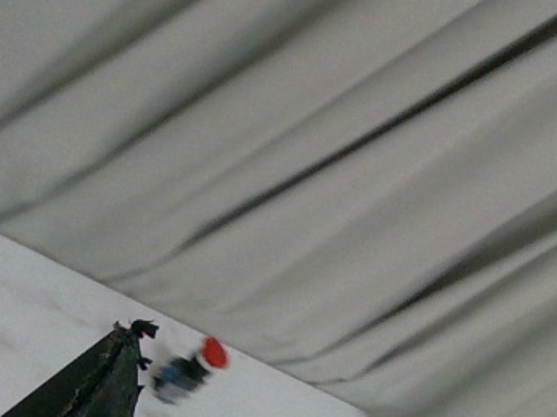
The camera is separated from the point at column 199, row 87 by 56.1 centimetres.
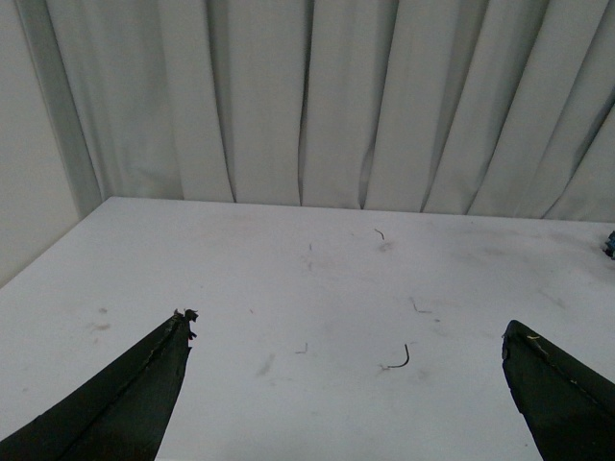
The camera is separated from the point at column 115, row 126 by 62.5 centimetres.
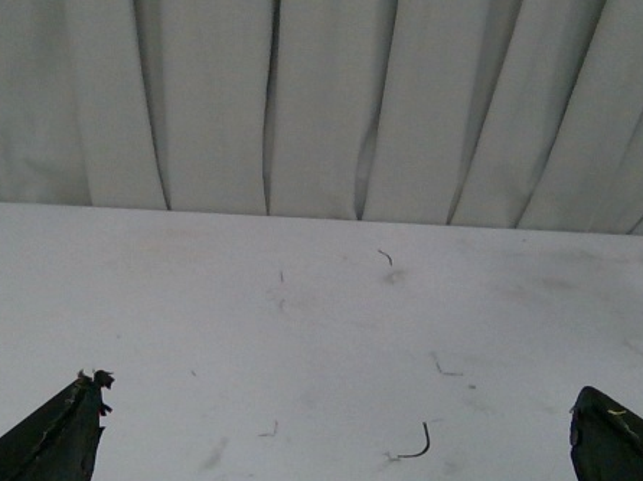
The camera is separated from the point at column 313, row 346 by 51.3 centimetres.
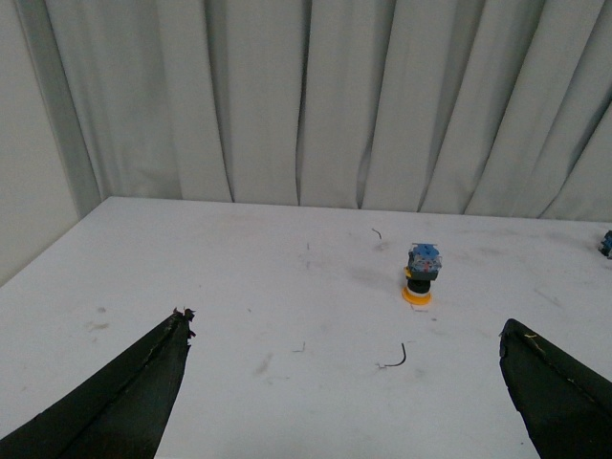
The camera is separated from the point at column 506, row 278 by 55.6 centimetres.
